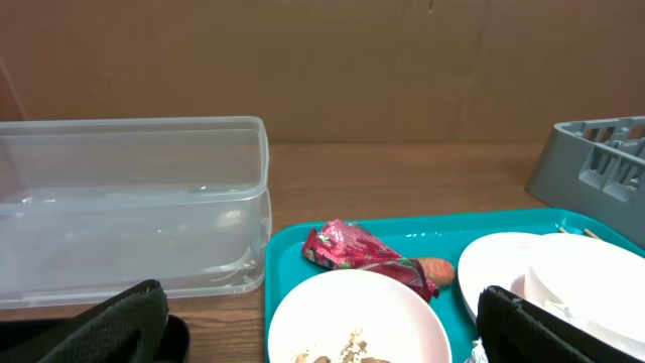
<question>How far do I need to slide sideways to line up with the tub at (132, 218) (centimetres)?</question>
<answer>Approximately 15.1 centimetres left.</answer>
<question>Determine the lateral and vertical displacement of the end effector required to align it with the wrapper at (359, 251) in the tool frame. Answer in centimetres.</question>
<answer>The gripper should go 3.4 centimetres right and 12.6 centimetres down.</answer>
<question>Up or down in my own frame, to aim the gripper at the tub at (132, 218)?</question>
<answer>In the gripper frame, pointing straight at the tub at (132, 218) requires the gripper to move down.</answer>
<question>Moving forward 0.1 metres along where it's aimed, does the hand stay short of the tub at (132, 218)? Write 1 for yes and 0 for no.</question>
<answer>1</answer>
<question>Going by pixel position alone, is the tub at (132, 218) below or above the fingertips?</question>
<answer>In the image, the tub at (132, 218) is above the fingertips.</answer>
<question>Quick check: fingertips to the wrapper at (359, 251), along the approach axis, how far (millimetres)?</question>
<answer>Estimated 183 millimetres.</answer>
